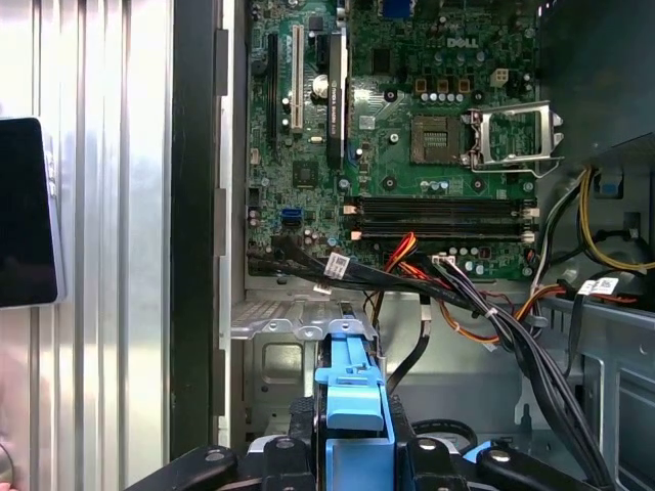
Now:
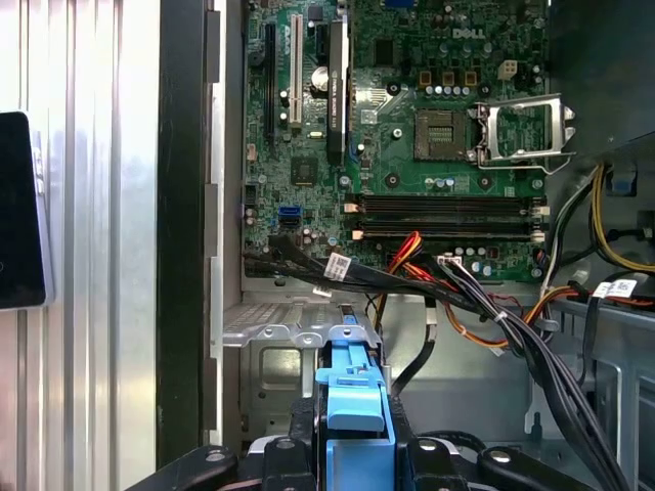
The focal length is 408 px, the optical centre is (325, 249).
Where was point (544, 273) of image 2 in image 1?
[535, 272]
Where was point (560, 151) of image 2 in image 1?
[549, 156]
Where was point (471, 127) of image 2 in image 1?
[464, 132]
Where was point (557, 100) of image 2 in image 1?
[546, 107]
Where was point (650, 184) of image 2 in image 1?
[636, 187]
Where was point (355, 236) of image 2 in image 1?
[354, 237]
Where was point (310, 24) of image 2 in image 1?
[311, 34]
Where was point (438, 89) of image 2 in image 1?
[433, 96]
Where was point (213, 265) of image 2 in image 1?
[221, 264]
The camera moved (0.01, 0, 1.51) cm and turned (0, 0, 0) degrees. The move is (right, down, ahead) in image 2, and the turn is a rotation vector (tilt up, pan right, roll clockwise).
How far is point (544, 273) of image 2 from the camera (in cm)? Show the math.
Match in image 1: (535, 272)
Lens distortion: small
Without the rotation = (535, 272) rotated by (0, 0, 0) degrees = (535, 272)
Disparity in x = 535 - 544 = -9 px, too small to triangulate
Depth ≈ 32.7 cm
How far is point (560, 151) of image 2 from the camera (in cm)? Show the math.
Match in image 1: (549, 156)
Lens distortion: small
Without the rotation = (549, 156) rotated by (0, 0, 0) degrees = (549, 156)
Disparity in x = 549 - 560 = -11 px
Pixels from centre = 549 - 325 = 224 px
Depth = (focal length * move right - pixels from centre * move ahead) / disparity = (408 * 0.01 - 224 * 1.51) / (-11) = (4.08 - 338.24) / (-11) = -334.16 / (-11) = 30.4 cm
